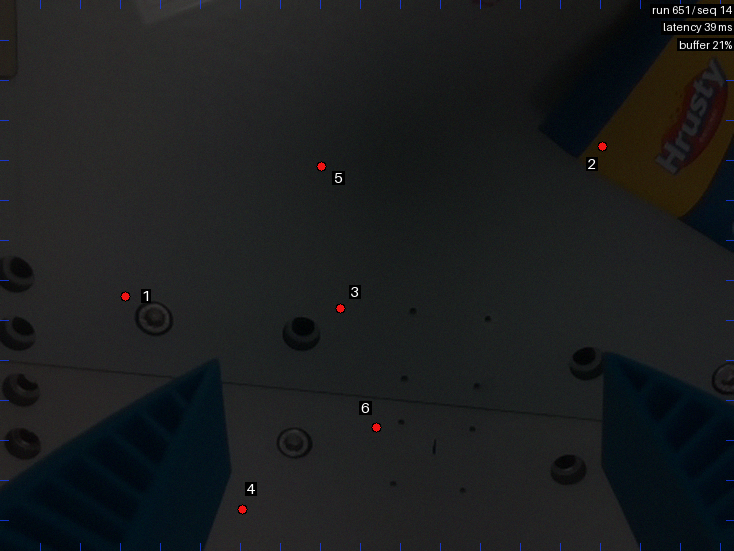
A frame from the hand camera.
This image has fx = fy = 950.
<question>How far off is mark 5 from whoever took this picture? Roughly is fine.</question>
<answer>430 mm</answer>
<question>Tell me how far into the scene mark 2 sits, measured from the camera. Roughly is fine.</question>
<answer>386 mm</answer>
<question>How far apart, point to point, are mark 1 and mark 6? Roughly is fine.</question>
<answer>137 mm</answer>
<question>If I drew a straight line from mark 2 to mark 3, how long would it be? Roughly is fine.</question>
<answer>145 mm</answer>
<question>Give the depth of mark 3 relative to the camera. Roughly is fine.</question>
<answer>454 mm</answer>
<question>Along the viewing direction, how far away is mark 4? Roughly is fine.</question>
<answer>492 mm</answer>
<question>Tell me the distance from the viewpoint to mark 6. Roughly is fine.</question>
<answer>475 mm</answer>
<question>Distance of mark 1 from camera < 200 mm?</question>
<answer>no</answer>
